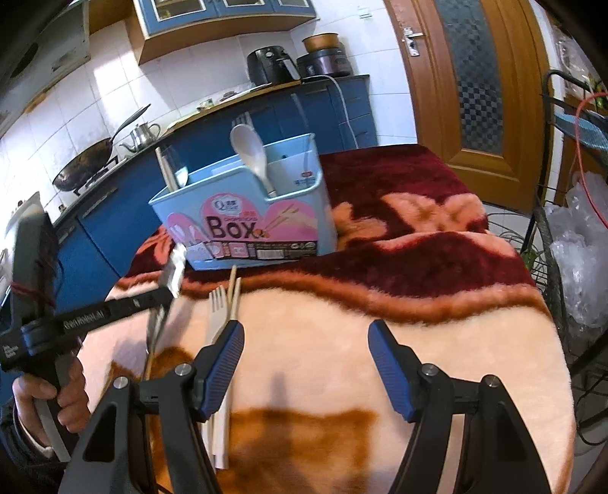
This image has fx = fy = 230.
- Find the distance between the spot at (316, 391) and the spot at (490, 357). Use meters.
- About 0.118 m.
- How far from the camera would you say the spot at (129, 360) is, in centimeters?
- Maybe 18.8 cm.
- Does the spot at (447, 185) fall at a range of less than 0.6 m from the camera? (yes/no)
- yes
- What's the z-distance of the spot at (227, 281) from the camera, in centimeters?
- It's 23.7 cm away.
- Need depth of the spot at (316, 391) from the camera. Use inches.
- Looks like 5.2 in.
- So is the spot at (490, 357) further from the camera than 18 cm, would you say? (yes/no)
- no
